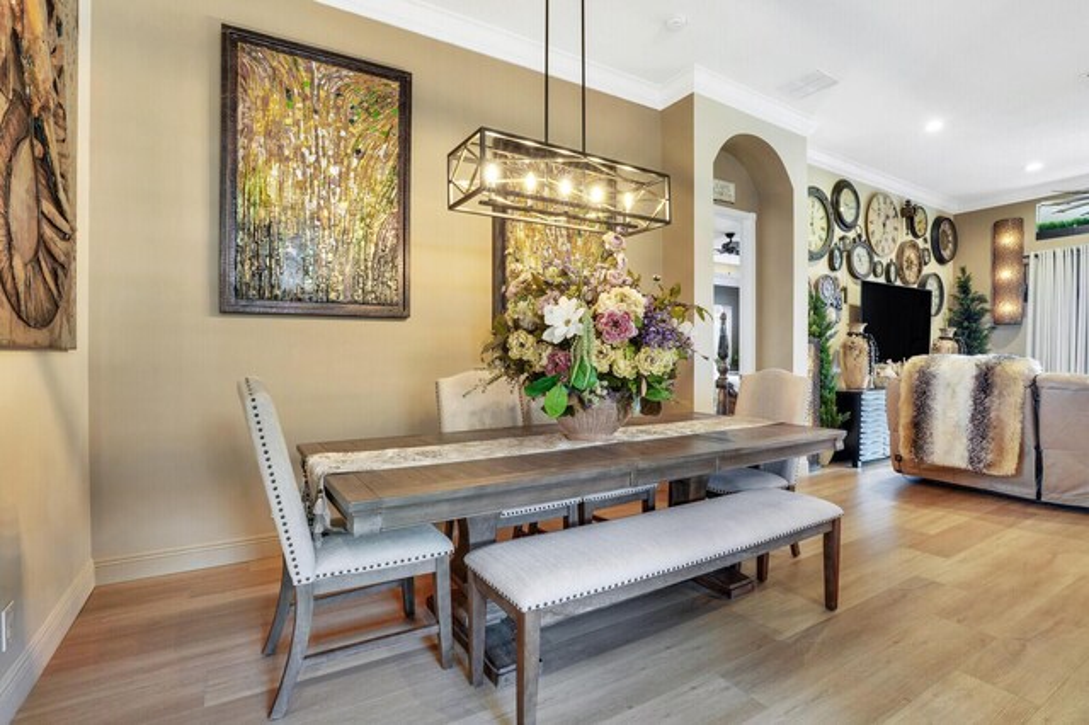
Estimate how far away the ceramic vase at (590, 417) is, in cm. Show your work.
Opposite edges: (559, 428), (631, 406)
Real span ≈ 30.6 cm
Apparent span = √((631 - 559)² + (428 - 406)²) = 75 px
Focal length ≈ 550 px
Depth = focal length · real span / apparent span = 550 · 30.6 / 75 = 224.4 cm
